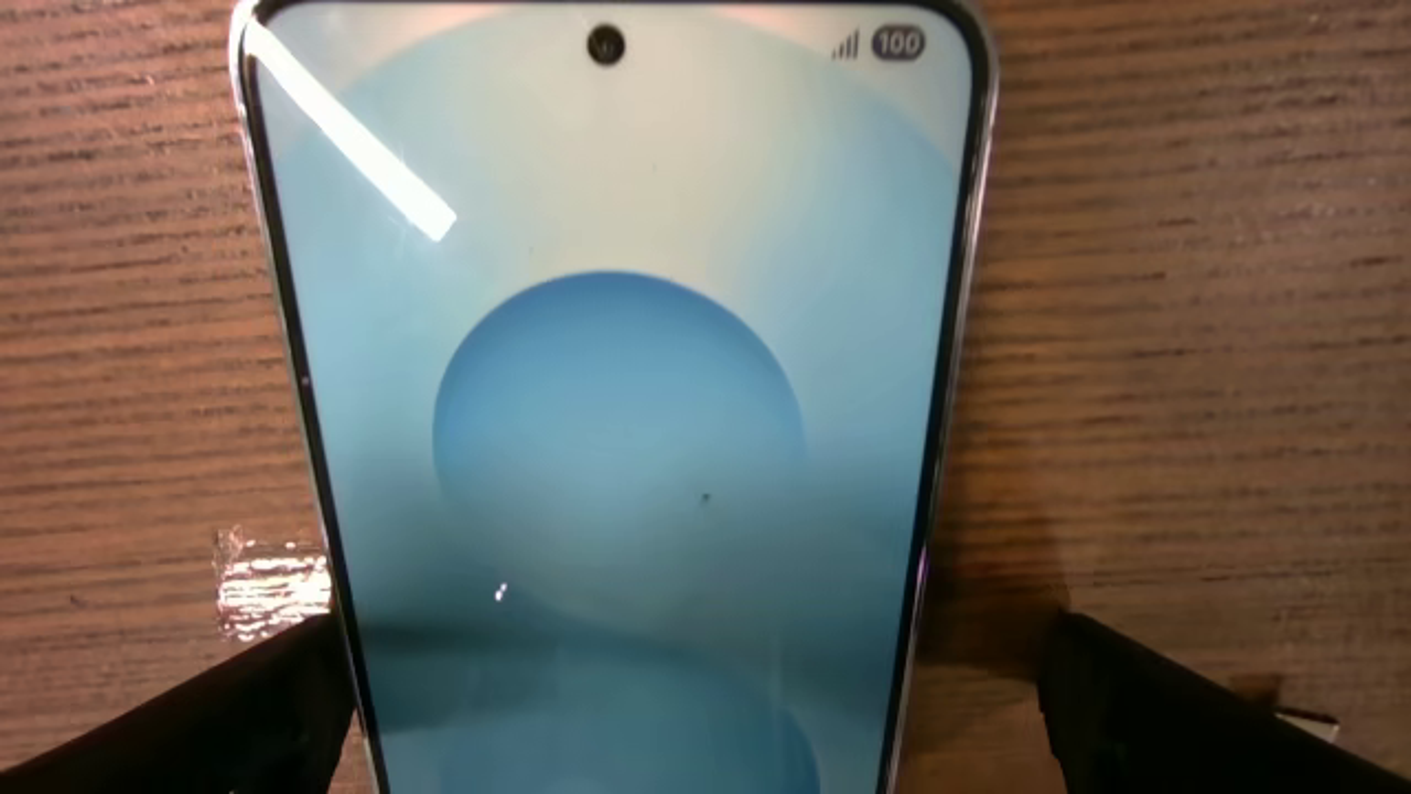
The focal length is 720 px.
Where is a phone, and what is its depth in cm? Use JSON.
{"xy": [620, 206], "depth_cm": 7.1}
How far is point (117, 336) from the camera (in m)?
0.085
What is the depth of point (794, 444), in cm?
8.0
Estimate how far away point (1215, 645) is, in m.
0.098
